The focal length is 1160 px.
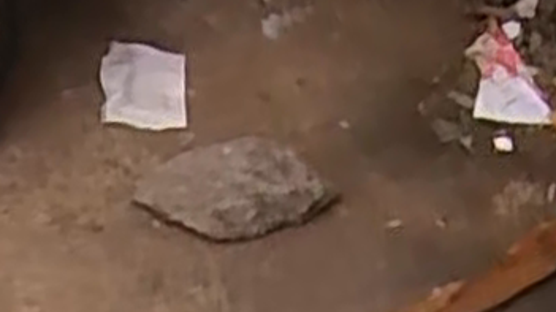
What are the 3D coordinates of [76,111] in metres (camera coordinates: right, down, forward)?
(-0.299, -0.065, 1.708)

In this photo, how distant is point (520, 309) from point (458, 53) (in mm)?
525

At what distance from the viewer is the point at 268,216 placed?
161.9 cm

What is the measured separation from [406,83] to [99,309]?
2.246 feet

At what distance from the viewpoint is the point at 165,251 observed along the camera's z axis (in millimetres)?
1580

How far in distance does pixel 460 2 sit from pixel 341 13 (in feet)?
0.67

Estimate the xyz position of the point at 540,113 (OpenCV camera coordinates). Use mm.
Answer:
(412, -69, 1870)

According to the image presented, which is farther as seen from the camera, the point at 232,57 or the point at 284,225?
the point at 232,57

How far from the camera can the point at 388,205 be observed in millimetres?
1704

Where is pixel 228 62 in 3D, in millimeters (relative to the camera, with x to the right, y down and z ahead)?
(-79, -151, 1864)

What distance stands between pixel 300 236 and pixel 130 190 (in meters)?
0.25

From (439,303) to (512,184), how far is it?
26.9 centimetres

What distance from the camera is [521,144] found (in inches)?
71.63

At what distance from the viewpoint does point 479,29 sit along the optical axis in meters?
2.00

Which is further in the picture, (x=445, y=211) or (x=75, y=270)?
(x=445, y=211)

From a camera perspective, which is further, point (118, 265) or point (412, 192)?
point (412, 192)

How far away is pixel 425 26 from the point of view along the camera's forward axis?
6.628 ft

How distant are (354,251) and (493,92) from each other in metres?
0.43

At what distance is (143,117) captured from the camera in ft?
5.70

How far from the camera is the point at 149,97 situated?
175.1 centimetres

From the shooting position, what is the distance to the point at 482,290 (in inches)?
63.04
